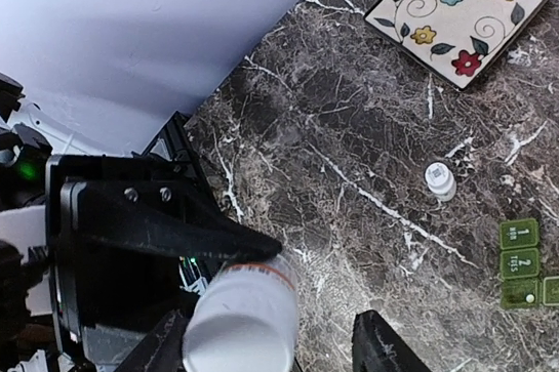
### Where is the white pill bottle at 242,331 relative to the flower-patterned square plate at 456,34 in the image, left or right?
left

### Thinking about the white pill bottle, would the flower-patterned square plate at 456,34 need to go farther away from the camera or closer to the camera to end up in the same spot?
closer

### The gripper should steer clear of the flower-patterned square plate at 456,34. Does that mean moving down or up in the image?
down

